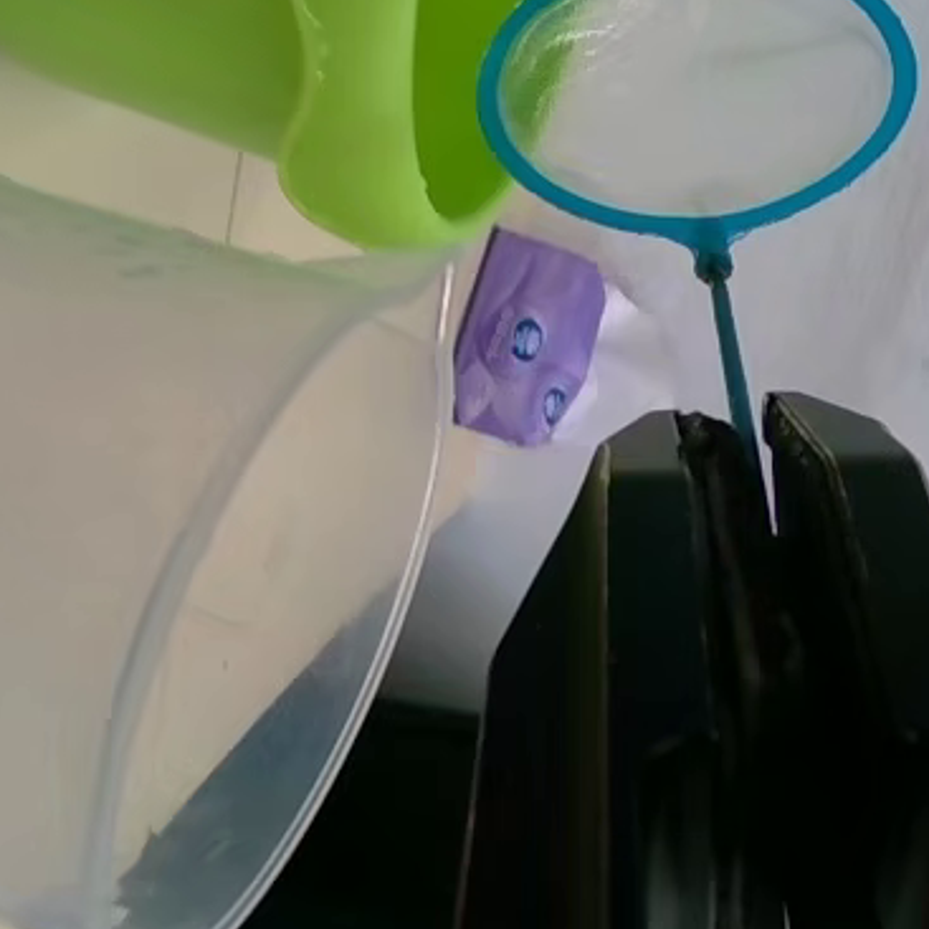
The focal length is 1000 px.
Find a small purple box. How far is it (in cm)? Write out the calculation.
Position in the image: (527, 335)
Opposite edges: (496, 434), (556, 249)
Span in the image = √((556 − 496)² + (434 − 249)²) = 194 px
Actual span ≈ 11.9 cm
Depth = focal length × actual span / span in the image = 1000 × 11.9 / 194 = 61.3 cm
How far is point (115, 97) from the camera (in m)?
0.19
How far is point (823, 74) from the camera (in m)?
0.17
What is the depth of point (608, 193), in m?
0.17
